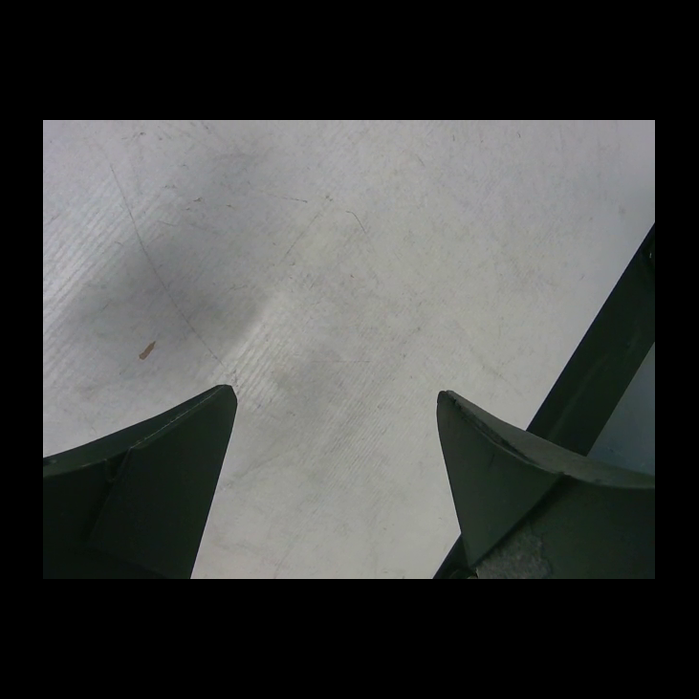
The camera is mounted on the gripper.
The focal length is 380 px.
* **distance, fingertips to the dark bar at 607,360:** 43.8cm.
